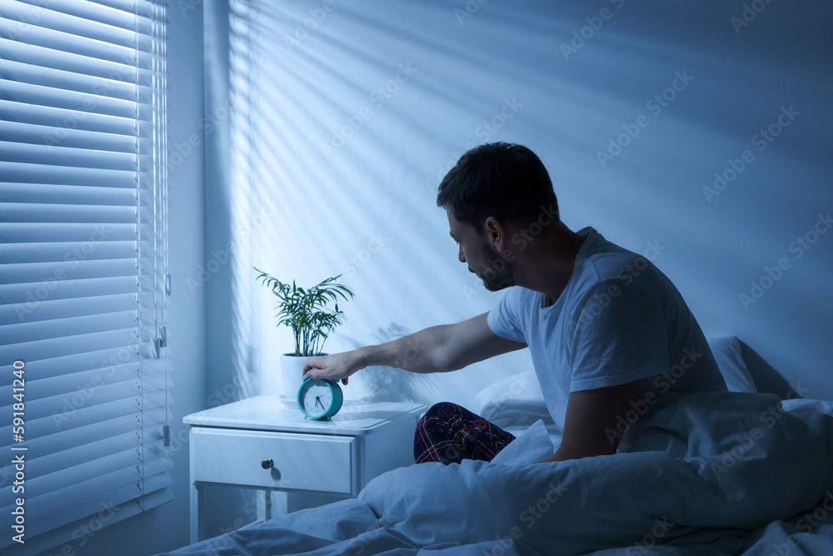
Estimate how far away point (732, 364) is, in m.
1.642
